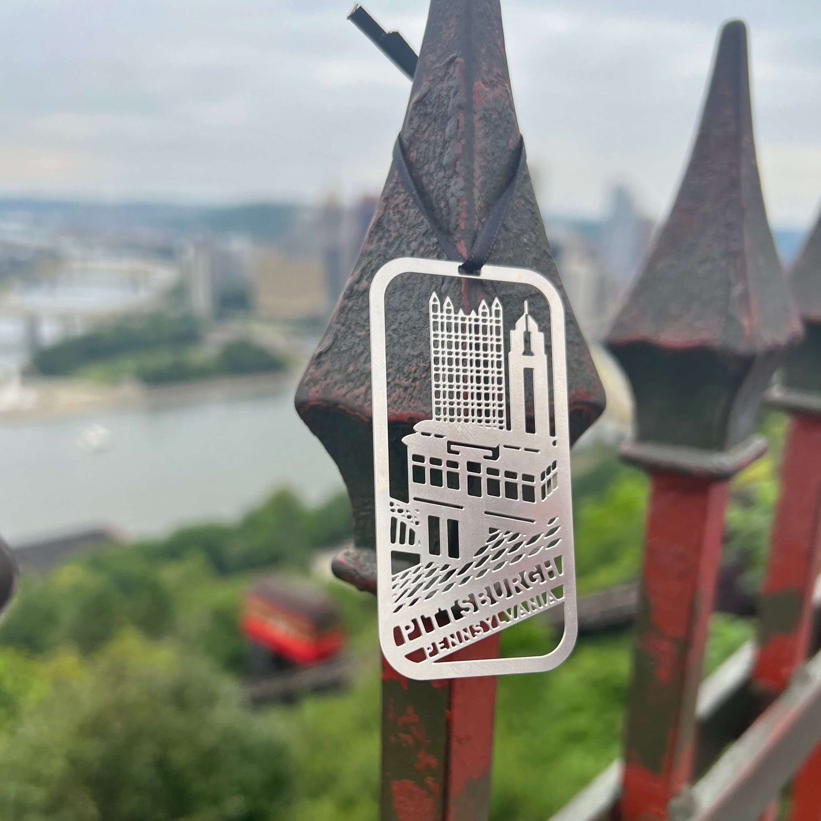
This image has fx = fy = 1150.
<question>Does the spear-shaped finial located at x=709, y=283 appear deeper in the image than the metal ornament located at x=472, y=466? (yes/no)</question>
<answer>Yes</answer>
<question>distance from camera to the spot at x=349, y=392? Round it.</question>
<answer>Somewhere near 24 cm.</answer>
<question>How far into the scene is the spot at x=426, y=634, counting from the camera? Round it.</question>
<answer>Maybe 23 cm.</answer>
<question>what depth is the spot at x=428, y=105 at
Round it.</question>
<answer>Approximately 25 cm.</answer>
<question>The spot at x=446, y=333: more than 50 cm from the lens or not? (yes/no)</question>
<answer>No</answer>
